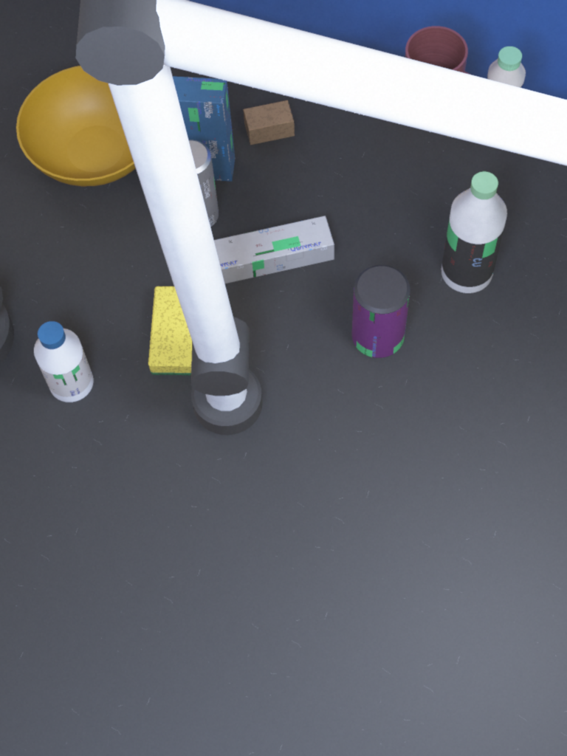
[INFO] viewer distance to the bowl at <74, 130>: 1.7 m.
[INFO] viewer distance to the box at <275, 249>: 1.6 m.
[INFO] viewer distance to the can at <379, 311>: 1.4 m.
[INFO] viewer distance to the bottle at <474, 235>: 1.5 m.
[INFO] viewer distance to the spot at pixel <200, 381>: 1.4 m.
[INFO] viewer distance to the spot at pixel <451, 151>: 1.7 m.
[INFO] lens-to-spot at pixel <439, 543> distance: 1.4 m.
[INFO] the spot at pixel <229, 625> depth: 1.4 m.
